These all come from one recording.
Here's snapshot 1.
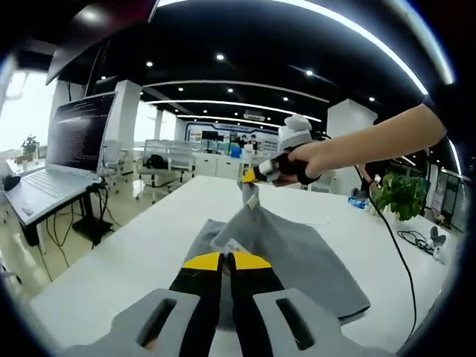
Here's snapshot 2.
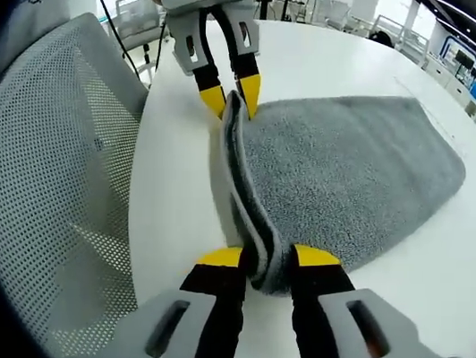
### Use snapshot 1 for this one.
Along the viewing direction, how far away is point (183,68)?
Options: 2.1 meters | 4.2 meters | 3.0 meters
3.0 meters

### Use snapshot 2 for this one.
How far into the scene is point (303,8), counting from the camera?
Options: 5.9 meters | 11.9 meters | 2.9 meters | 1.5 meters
1.5 meters

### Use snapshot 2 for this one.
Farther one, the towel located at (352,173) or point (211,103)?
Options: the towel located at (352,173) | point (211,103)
point (211,103)

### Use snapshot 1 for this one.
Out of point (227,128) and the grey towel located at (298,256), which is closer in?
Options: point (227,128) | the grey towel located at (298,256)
the grey towel located at (298,256)

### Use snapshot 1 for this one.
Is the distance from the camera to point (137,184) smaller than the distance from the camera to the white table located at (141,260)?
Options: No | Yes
No

